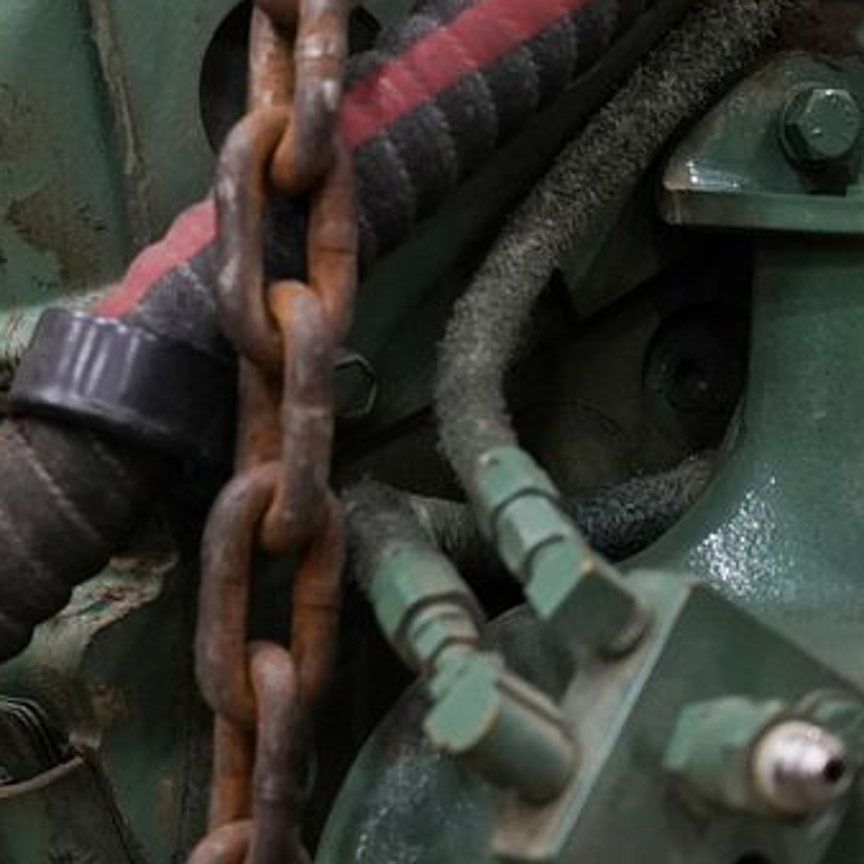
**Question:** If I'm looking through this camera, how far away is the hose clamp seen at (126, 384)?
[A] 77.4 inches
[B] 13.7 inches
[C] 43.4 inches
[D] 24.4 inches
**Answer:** C

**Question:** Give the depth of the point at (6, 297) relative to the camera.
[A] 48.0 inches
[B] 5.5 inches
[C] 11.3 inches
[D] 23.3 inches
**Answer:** A

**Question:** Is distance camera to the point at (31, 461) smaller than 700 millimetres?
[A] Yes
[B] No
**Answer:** B

